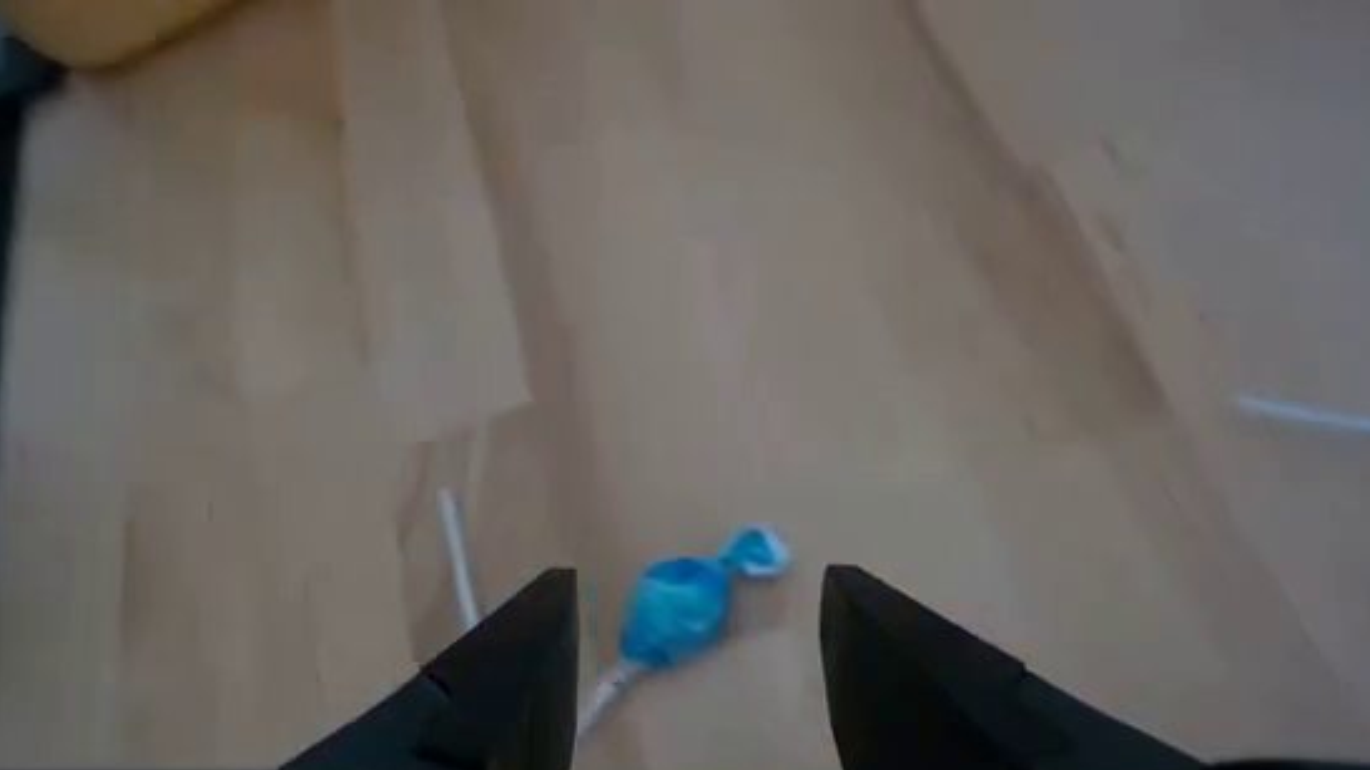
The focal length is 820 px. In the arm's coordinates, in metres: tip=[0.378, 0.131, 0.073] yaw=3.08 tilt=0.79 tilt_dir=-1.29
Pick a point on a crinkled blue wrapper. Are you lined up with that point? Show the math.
Crinkled blue wrapper: pixel (676, 610)
Where the gripper would land, going straight down: (772, 666)
Gap right in the image ≈ -0.018 m
Gap up in the image ≈ 0.011 m
Image right, in the arm's axes = (cos(yaw), sin(yaw)) = (cos(3.08), sin(3.08)) = (-0.998, 0.062)
Image up, in the arm's axes = (-sin(yaw), cos(yaw)) = (-0.062, -0.998)
Move = gap right · image right + gap up · image up = -0.018 · (-0.998, 0.062) + 0.011 · (-0.062, -0.998) = (0.017, -0.012) m
Target = tip + move = (0.378, 0.131) + (0.017, -0.012) = (0.395, 0.119) m
Length of the move = √(0.017² + (-0.012)²) = 0.021 m
Lined up (within 0.02 m)? 0.021 ≥ 0.02, so no
